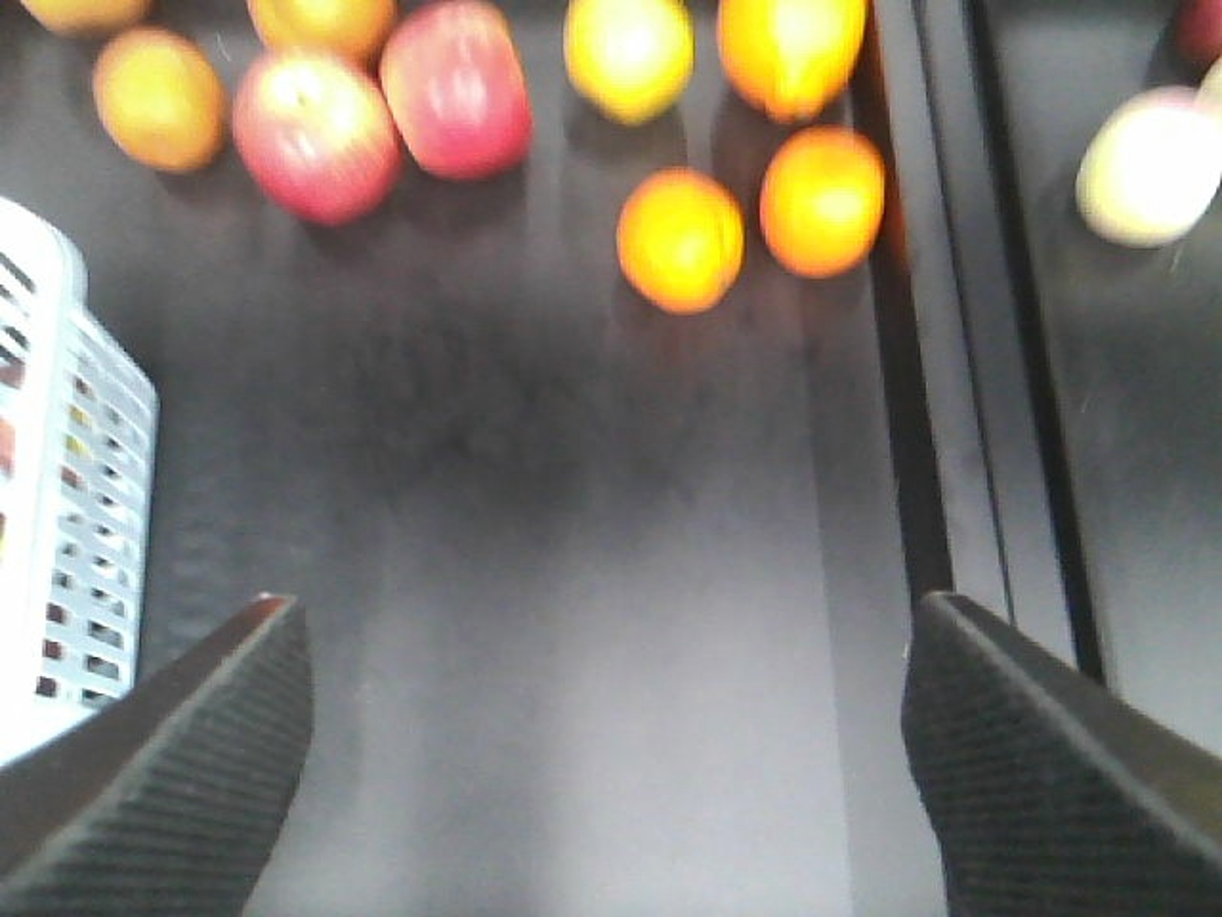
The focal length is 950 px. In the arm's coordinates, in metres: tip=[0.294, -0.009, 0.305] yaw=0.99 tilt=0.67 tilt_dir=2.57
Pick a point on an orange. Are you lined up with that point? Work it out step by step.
Orange: pixel (680, 220)
Spot straight below the gripper: (607, 711)
Error right in the image: about 0.038 m
Error up in the image: about 0.265 m
Image right, in the arm's axes = (cos(yaw), sin(yaw)) = (cos(0.99), sin(0.99)) = (0.549, 0.836)
Image up, in the arm's axes = (-sin(yaw), cos(yaw)) = (-0.836, 0.549)
Move = error right * image right + error up * image up = 0.038 * (0.549, 0.836) + 0.265 * (-0.836, 0.549) = (-0.201, 0.177) m
New position = tip + move = (0.294, -0.009) + (-0.201, 0.177) = (0.093, 0.168) m
Distance to move = sqrt((-0.201)^2 + 0.177^2) = 0.268 m
Lined up (within 0.02 m)? 0.268 >= 0.02, so no
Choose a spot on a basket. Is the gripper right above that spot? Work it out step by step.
Basket: pixel (79, 405)
Spot straight below the gripper: (607, 711)
Error right in the image: about -0.262 m
Error up in the image: about 0.141 m
Image right, in the arm's axes = (cos(yaw), sin(yaw)) = (cos(0.99), sin(0.99)) = (0.549, 0.836)
Image up, in the arm's axes = (-sin(yaw), cos(yaw)) = (-0.836, 0.549)
Move = error right * image right + error up * image up = -0.262 * (0.549, 0.836) + 0.141 * (-0.836, 0.549) = (-0.262, -0.142) m
New position = tip + move = (0.294, -0.009) + (-0.262, -0.142) = (0.032, -0.151) m
Distance to move = sqrt((-0.262)^2 + (-0.142)^2) = 0.298 m
Lined up (within 0.02 m)? 0.298 >= 0.02, so no
